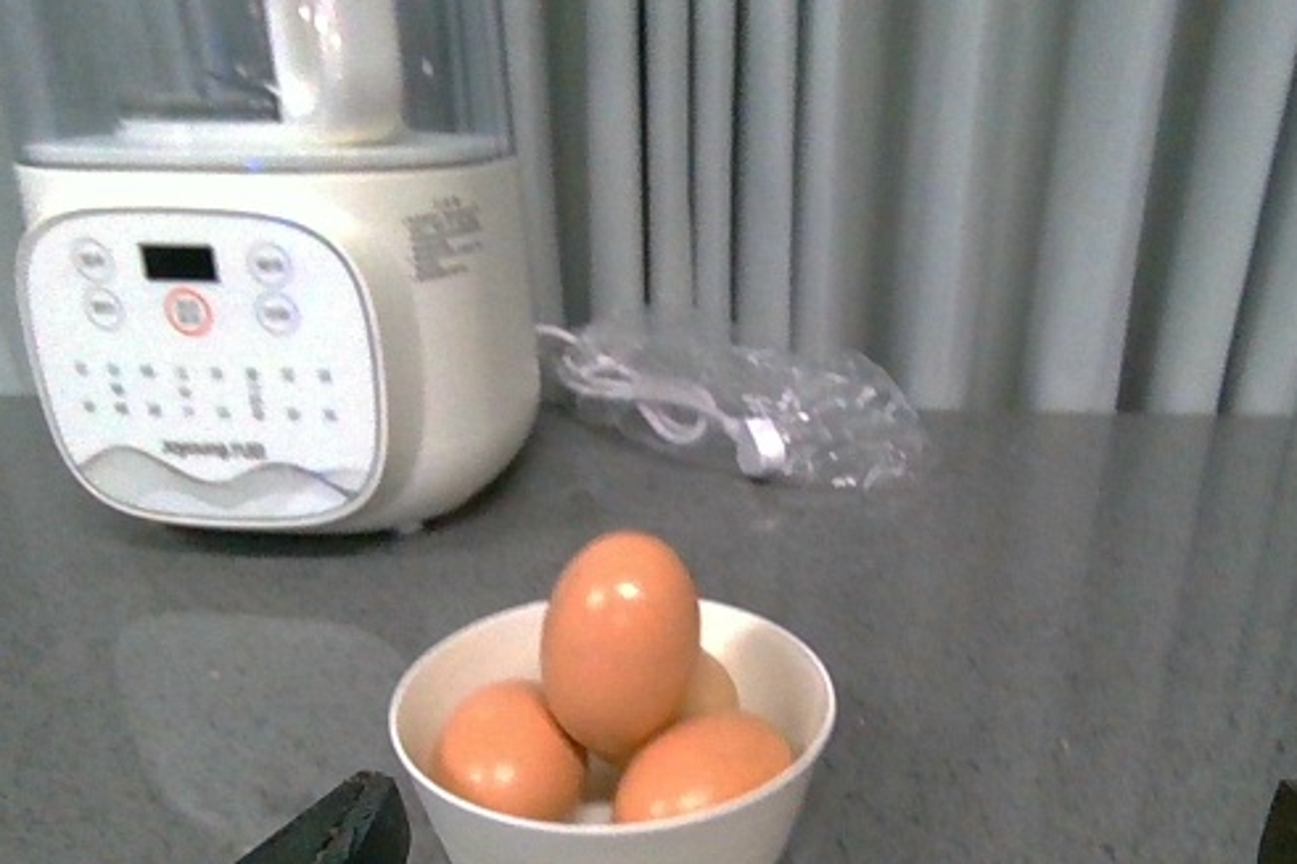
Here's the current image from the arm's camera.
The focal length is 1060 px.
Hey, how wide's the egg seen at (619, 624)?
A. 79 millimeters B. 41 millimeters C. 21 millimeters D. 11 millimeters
B
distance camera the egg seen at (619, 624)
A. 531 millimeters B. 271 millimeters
B
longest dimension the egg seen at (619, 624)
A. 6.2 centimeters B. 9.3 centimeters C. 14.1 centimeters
A
